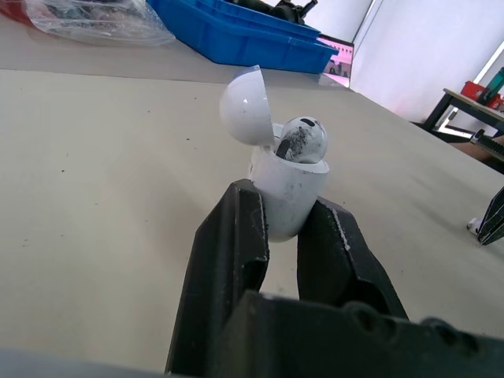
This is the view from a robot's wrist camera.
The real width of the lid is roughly 0.012 m.
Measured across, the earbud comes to 0.012 m.
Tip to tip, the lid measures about 0.018 m.
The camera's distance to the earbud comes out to 0.076 m.
